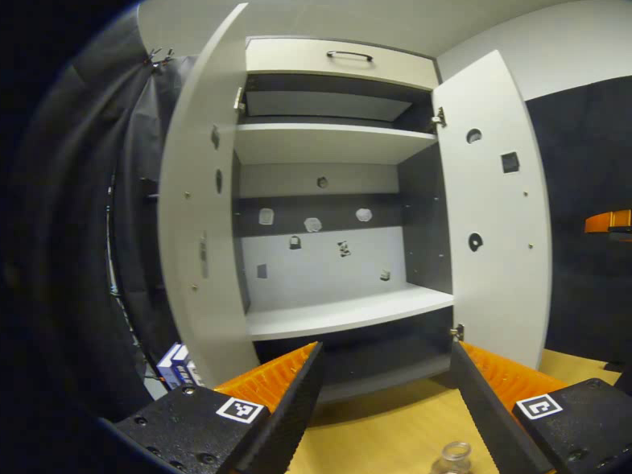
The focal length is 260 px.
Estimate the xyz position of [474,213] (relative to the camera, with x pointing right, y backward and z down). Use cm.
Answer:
(29.8, -41.9, -5.1)

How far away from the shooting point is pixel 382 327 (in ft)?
2.426

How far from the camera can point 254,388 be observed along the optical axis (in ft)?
0.318

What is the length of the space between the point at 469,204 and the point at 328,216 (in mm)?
403

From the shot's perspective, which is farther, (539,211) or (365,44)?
(365,44)

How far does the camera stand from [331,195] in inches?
29.20

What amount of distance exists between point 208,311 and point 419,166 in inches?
24.51

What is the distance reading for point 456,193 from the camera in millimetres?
466

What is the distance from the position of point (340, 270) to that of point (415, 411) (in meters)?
0.494

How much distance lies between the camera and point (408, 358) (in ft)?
1.855

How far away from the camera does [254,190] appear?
71.4 centimetres

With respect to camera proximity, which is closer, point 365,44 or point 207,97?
point 207,97

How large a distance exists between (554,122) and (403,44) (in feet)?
5.220

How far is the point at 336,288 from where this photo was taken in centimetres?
74.4

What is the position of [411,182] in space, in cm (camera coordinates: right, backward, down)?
(26.5, -67.5, -17.8)

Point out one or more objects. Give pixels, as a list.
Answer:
- bottle (453, 462)
- tabletop (387, 431)

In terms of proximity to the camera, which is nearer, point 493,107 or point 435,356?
point 493,107

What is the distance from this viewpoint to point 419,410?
18.11 inches
